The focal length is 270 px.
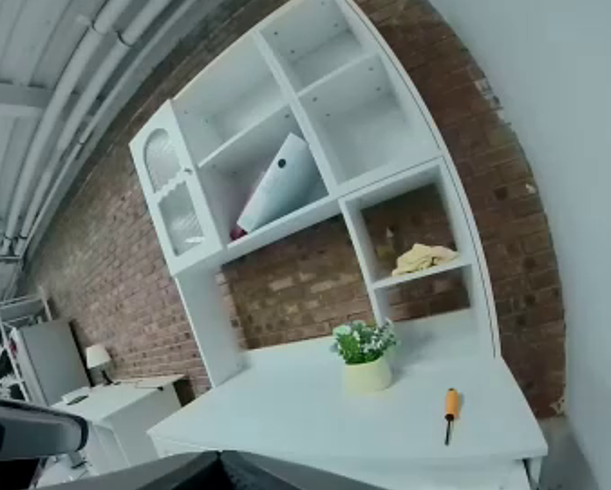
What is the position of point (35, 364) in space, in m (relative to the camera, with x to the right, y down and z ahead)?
(-2.478, 0.990, 1.541)

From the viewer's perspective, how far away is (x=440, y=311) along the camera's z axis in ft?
3.258

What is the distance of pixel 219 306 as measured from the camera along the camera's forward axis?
1198 mm

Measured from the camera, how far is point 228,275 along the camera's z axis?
4.342 ft

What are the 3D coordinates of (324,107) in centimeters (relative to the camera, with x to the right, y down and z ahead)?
(7.7, -45.6, 93.3)

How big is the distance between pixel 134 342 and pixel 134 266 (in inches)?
23.74

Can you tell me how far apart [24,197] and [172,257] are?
198.6 centimetres

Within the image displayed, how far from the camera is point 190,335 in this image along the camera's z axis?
1453 millimetres

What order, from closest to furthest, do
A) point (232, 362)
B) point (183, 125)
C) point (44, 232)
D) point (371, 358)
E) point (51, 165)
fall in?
1. point (371, 358)
2. point (183, 125)
3. point (232, 362)
4. point (51, 165)
5. point (44, 232)

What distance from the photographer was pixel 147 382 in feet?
4.710

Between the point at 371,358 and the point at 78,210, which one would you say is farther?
the point at 78,210

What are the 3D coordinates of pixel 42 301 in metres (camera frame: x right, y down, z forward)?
(-3.192, 0.509, 2.306)

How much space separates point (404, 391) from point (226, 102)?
1.260 m

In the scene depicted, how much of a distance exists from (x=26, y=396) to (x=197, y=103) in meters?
3.339

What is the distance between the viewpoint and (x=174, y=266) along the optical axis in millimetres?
1026

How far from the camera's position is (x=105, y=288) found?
5.797 feet

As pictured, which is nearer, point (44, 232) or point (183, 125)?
point (183, 125)

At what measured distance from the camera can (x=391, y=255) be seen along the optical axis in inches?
41.62

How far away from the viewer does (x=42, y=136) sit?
4.222ft

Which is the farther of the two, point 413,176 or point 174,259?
point 174,259

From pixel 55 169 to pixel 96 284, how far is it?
1.028m

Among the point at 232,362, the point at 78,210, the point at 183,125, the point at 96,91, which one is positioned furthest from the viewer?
the point at 78,210

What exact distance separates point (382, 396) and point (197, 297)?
0.832m
